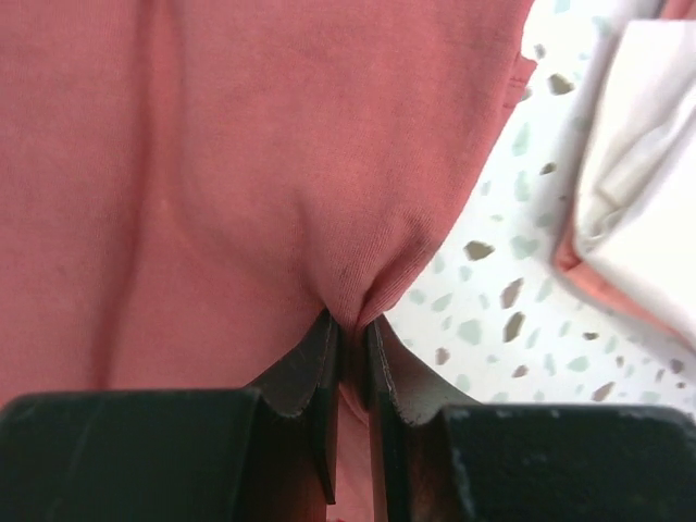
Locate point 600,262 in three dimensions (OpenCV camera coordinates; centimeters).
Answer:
(12.9, -0.3, 22.5)

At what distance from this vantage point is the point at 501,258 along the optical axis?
255mm

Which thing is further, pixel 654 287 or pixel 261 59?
pixel 654 287

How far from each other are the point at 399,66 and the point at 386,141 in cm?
2.2

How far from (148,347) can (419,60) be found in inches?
4.78

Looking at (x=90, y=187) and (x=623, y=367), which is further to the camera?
(x=623, y=367)

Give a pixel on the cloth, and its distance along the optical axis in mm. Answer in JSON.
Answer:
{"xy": [219, 163], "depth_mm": 123}

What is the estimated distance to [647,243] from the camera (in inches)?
8.59

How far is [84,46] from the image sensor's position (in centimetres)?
11.7

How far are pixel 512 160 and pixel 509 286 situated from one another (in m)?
0.07

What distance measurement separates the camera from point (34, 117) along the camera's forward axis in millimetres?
121

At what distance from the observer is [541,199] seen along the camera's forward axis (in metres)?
0.26

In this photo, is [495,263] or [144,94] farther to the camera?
[495,263]

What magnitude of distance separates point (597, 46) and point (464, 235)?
141 millimetres

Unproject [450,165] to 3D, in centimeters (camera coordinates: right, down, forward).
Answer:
(2.7, -2.9, 12.2)

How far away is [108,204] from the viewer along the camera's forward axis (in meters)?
0.13

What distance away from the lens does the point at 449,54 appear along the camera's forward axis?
0.12 meters

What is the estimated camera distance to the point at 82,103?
0.12 metres
